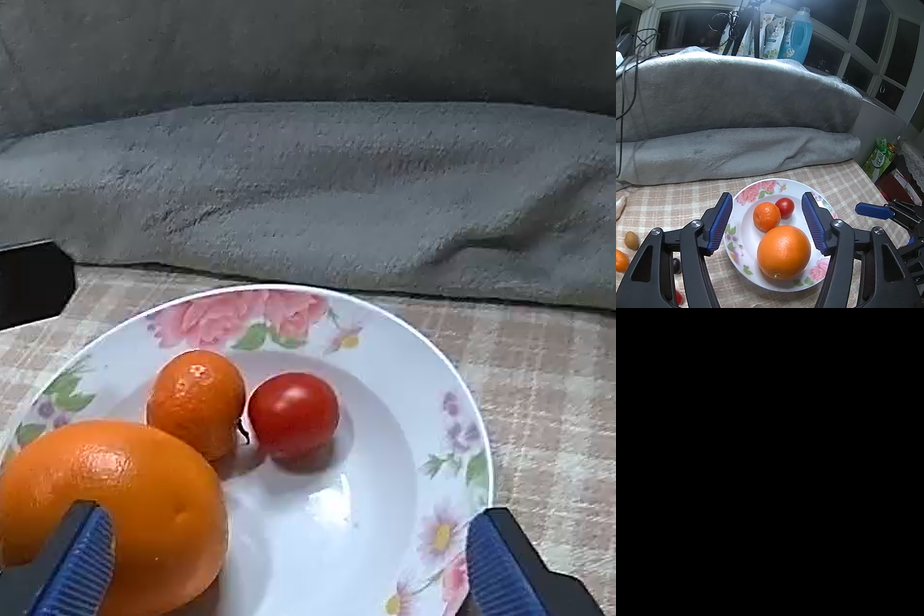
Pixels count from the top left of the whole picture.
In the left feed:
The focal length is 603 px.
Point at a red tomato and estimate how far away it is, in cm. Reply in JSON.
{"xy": [294, 416], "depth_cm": 20.9}
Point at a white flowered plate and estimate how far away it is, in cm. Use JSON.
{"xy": [358, 553], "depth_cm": 19.2}
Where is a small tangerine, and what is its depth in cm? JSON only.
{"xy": [195, 402], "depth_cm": 20.7}
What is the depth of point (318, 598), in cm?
18.5
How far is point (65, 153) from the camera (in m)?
0.313
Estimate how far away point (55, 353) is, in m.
0.300
